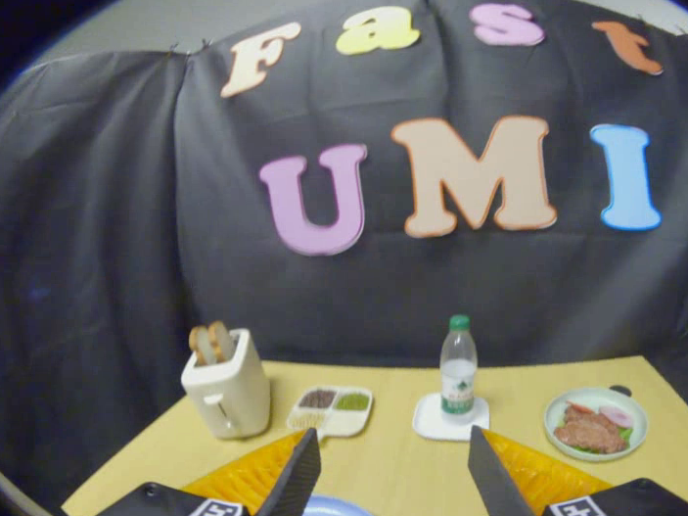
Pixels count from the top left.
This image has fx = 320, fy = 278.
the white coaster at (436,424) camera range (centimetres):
48.7
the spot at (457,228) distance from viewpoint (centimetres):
68.4
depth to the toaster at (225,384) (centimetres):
50.2
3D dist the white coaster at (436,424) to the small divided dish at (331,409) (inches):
8.4
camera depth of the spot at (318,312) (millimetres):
861
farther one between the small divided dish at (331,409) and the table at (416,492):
small divided dish
